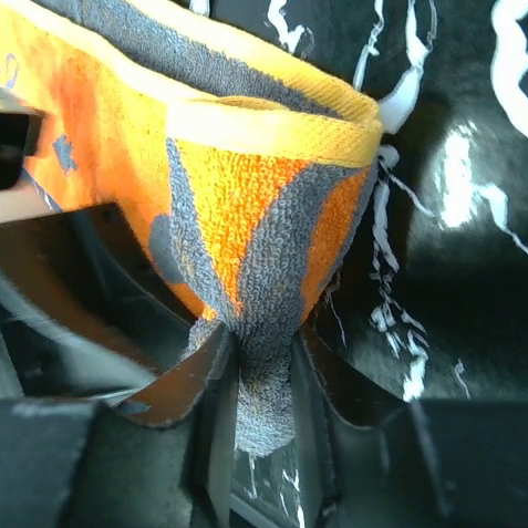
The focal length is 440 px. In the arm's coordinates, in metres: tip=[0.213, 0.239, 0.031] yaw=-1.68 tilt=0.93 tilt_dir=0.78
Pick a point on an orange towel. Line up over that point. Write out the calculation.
Orange towel: pixel (234, 152)
Spot straight below the gripper: (302, 309)
Offset right in the image ≈ 0.018 m (measured parallel to the ground, though from here the point appears left of the landing spot)
Offset up in the image ≈ 0.060 m
Image right, in the arm's axes = (cos(yaw), sin(yaw)) = (cos(-1.68), sin(-1.68)) = (-0.109, -0.994)
Image up, in the arm's axes = (-sin(yaw), cos(yaw)) = (0.994, -0.109)
Move = offset right × image right + offset up × image up = 0.018 × (-0.109, -0.994) + 0.060 × (0.994, -0.109) = (0.058, -0.024) m
New position = tip + move = (0.213, 0.239) + (0.058, -0.024) = (0.271, 0.215) m
Distance to move = √(0.058² + (-0.024)²) = 0.063 m
Lined up already (within 0.02 m)? 0.063 ≥ 0.02, so no
